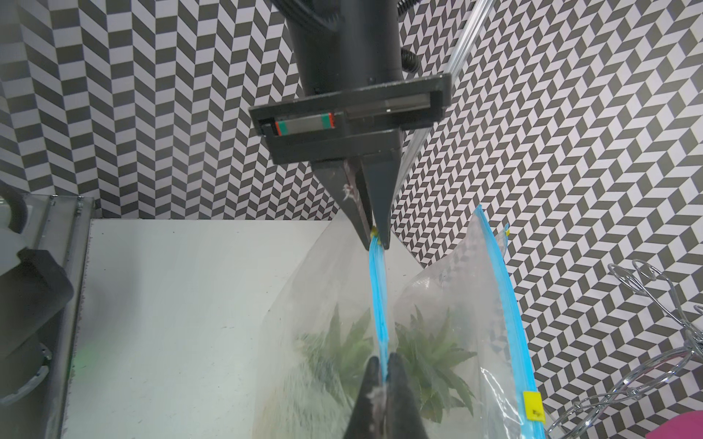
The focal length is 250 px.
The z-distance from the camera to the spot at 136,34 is 0.356 metres.
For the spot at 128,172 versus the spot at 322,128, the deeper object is the spot at 128,172.
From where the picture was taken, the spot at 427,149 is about 0.783 metres away.
